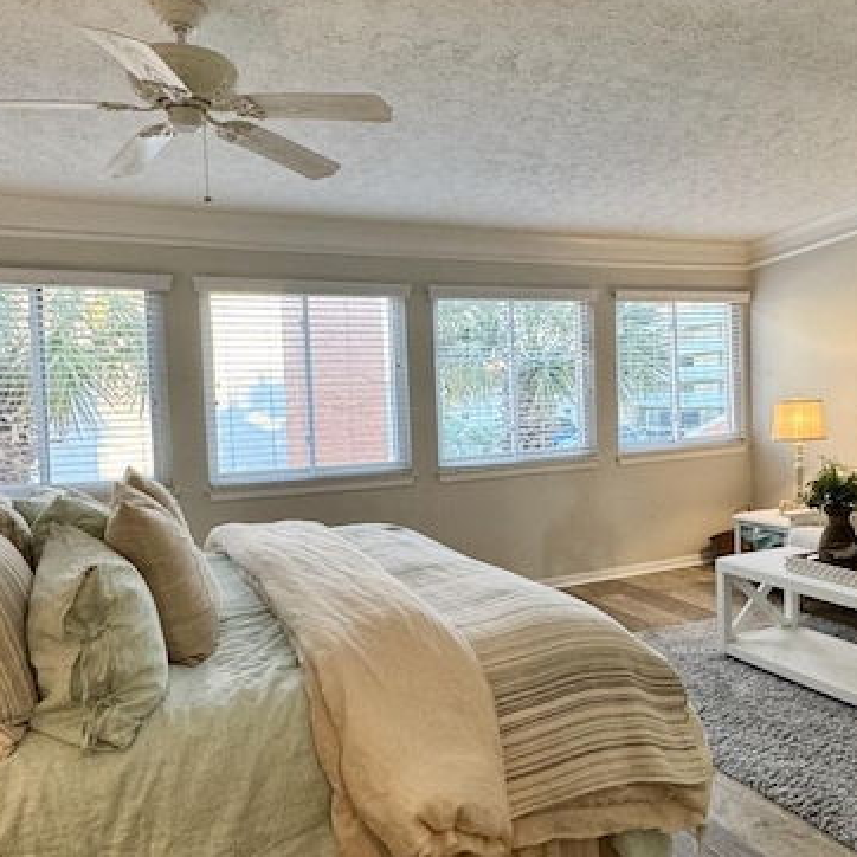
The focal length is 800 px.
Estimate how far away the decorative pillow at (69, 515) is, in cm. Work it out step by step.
Opposite edges: (29, 530), (106, 504)
Physical size ≈ 22.7 cm
Apparent size = √((106 - 29)² + (530 - 504)²) = 81 px
Distance from the camera = focal length × physical size / apparent size = 800 × 22.7 / 81 = 224.2 cm
